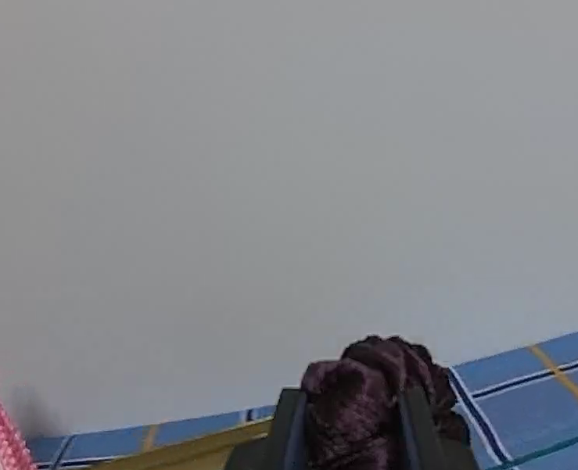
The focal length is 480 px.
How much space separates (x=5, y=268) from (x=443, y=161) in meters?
0.326

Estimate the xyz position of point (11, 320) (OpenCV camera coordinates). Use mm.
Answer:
(-218, 60, 325)

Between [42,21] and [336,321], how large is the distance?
0.297 meters

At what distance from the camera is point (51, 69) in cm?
27.7

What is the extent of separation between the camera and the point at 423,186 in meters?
0.320

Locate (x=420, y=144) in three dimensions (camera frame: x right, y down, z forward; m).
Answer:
(0.087, -0.062, 0.312)

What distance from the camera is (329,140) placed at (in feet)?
1.008

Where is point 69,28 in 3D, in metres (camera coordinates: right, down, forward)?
(-0.145, -0.136, 0.269)

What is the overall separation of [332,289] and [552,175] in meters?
0.190

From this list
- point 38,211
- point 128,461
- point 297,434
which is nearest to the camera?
point 297,434

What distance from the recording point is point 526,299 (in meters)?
0.354

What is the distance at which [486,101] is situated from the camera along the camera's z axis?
0.305m

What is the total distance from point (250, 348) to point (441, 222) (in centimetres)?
16.6

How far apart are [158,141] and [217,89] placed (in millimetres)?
49

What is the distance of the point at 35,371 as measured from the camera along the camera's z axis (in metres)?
0.338

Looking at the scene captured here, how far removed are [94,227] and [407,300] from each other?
0.757ft

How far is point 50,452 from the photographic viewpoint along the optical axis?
13.06 inches

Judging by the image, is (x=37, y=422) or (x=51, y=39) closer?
(x=51, y=39)

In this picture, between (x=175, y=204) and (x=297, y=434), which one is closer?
(x=297, y=434)

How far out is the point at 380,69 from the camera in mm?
295

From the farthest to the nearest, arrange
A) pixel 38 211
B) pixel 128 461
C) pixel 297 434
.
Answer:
pixel 38 211 > pixel 128 461 > pixel 297 434

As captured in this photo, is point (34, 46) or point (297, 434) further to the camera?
point (34, 46)

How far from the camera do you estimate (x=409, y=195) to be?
322mm
